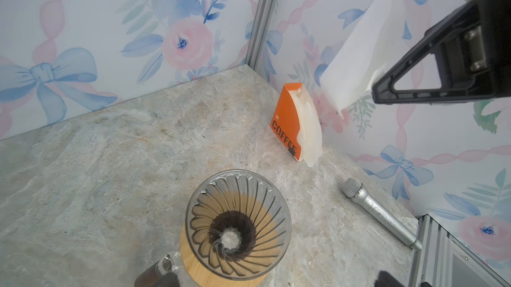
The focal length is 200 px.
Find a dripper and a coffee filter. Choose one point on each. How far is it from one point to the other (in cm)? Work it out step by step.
Dripper: at (238, 225), depth ≈ 27.1 cm
Coffee filter: at (356, 53), depth ≈ 17.1 cm
Difference across the image ≈ 20.2 cm
Depth difference = 27.1 − 17.1 = 10.0 cm
Distance = √(difference across the image² + depth difference²) = √(20.2² + 10.0²) = 22.5 cm
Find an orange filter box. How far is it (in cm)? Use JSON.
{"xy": [285, 122], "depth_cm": 50.2}
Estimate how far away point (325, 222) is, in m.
0.462
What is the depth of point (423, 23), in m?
0.423
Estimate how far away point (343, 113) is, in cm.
61.8
